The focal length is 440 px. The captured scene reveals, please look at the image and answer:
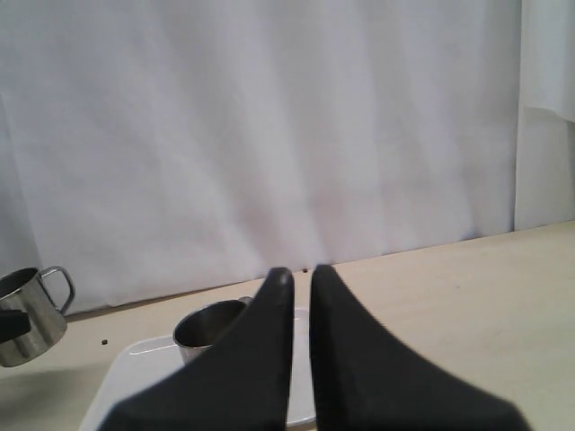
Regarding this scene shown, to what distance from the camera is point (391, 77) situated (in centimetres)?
67.4

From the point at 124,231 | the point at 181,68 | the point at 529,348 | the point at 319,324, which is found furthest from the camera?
the point at 124,231

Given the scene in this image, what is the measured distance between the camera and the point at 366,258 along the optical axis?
75.8 cm

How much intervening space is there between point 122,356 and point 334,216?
37.3 centimetres

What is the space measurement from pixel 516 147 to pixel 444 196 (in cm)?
13.7

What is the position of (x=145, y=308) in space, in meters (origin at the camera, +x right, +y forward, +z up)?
(-0.229, 0.719, -0.179)

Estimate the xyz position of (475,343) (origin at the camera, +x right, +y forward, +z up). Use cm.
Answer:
(20.9, 49.4, -16.2)

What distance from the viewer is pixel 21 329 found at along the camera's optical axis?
436mm

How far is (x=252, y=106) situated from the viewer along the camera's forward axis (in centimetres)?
66.6

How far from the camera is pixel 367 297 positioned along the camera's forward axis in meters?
0.626

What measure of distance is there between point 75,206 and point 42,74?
0.197 meters

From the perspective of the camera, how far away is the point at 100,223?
69.5 centimetres

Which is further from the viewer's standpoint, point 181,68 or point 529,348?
point 181,68

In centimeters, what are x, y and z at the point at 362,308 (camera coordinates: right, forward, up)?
(1.6, 9.3, -2.3)

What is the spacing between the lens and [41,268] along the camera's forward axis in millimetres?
705

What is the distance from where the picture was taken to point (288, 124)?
2.229 ft

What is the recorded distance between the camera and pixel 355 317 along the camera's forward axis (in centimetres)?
8.7

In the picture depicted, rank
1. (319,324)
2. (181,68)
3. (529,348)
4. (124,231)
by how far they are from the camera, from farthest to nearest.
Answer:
(124,231) > (181,68) > (529,348) > (319,324)

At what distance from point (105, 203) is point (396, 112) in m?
0.472

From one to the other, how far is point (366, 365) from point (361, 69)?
0.643 meters

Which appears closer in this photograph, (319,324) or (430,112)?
(319,324)

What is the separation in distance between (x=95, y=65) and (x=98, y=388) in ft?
1.405

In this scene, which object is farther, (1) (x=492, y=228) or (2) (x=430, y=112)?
(1) (x=492, y=228)
